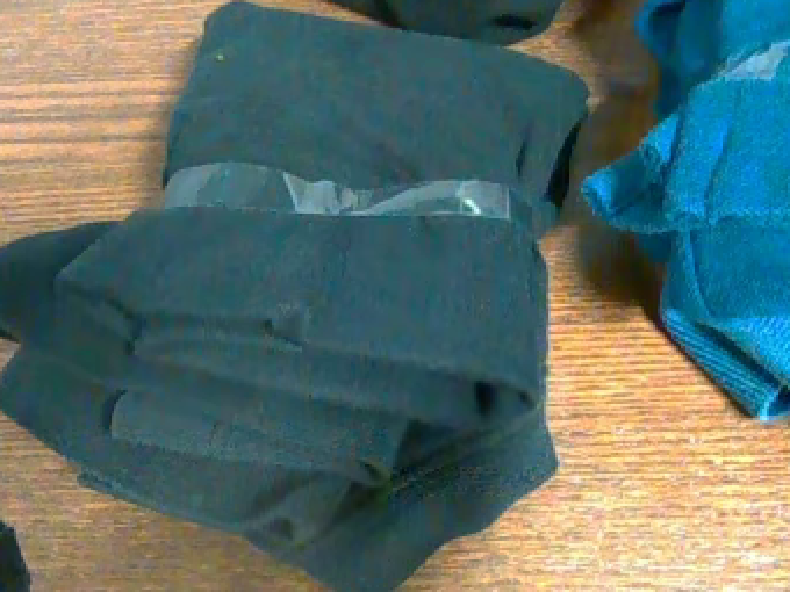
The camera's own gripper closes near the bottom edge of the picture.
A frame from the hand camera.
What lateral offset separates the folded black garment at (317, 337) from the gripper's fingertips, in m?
0.014 metres left
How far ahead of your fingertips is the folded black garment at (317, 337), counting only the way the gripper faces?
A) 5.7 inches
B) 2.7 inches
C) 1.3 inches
B
